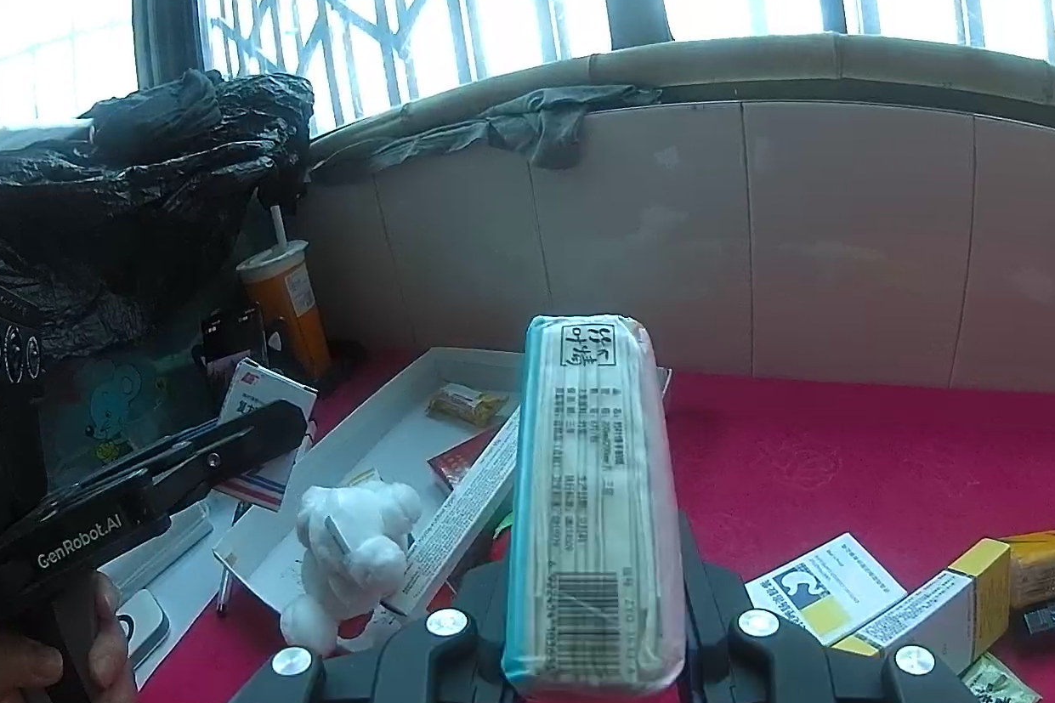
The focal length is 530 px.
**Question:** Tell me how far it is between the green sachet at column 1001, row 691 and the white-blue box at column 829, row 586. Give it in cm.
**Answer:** About 11.9 centimetres.

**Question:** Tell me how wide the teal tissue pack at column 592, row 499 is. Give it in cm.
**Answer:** I'd estimate 2.7 centimetres.

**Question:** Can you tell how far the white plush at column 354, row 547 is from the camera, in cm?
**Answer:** Around 21.8 centimetres.

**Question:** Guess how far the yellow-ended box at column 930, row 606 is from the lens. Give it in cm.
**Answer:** Around 18.8 centimetres.

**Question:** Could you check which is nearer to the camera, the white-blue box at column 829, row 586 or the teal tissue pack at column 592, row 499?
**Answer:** The teal tissue pack sits closer.

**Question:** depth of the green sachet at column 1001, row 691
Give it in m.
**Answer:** Approximately 0.172 metres.

